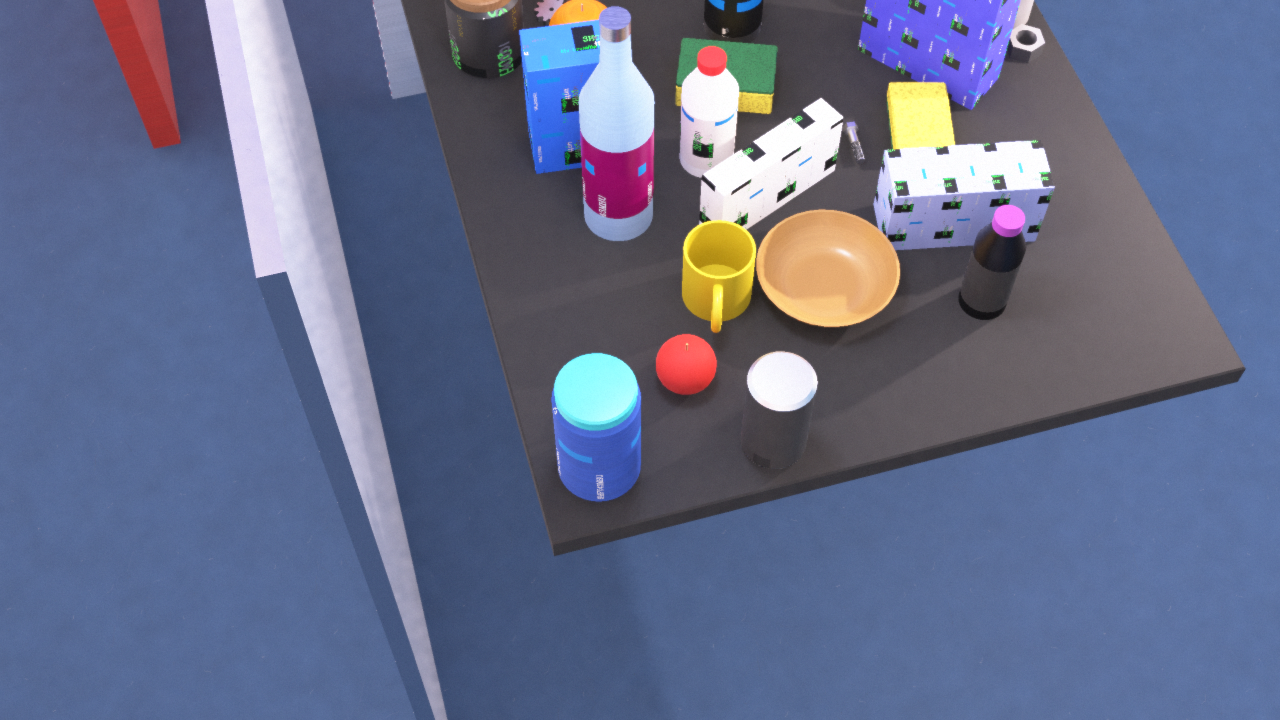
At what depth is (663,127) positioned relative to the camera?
1.78 m

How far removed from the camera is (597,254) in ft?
5.54

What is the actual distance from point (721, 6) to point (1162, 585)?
1166 mm

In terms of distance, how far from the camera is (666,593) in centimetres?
235.1

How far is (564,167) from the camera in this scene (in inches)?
68.77

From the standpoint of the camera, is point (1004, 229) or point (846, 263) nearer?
point (1004, 229)

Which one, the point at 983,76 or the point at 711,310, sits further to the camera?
the point at 983,76

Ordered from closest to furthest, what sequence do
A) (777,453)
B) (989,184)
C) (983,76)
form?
(777,453) → (989,184) → (983,76)

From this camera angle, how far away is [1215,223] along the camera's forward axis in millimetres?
2722

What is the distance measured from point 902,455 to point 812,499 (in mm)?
885

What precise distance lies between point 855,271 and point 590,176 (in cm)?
30.3

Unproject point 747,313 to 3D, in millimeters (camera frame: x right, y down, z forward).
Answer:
(114, -49, 1648)

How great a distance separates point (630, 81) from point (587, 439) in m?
0.36

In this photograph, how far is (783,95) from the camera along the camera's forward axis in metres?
1.81

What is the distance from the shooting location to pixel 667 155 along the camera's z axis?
5.782 ft

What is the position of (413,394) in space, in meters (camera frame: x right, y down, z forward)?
(-0.369, 0.056, 2.537)

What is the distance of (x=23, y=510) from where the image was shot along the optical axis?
242.5cm
